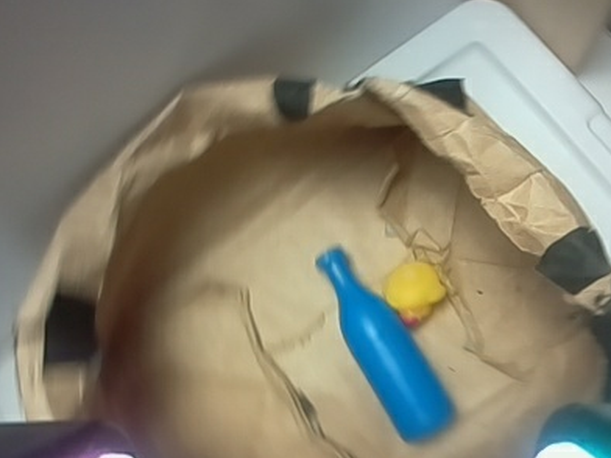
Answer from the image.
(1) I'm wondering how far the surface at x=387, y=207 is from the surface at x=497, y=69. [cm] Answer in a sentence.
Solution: The distance separating the surface at x=497, y=69 and the surface at x=387, y=207 is roughly 10.7 cm.
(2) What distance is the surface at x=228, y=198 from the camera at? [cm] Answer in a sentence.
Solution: From where the picture was taken, the surface at x=228, y=198 is about 32.0 cm away.
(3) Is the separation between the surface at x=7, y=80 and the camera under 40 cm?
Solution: Yes.
